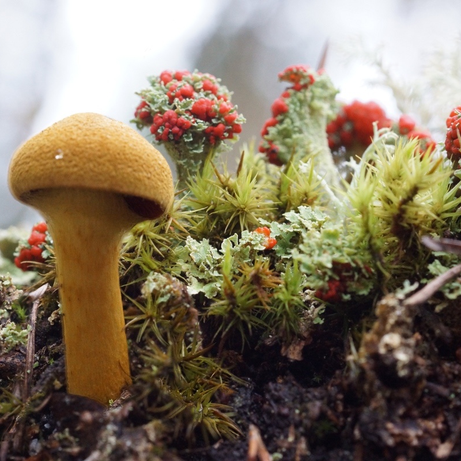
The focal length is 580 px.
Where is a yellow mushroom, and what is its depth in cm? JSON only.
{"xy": [91, 231], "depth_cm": 6.4}
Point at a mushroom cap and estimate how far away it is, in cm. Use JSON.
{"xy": [94, 163], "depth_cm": 5.8}
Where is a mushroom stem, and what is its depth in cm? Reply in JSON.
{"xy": [89, 286], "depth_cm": 6.6}
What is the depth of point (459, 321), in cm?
6.3
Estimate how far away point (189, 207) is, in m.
0.089
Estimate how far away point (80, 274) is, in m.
0.065
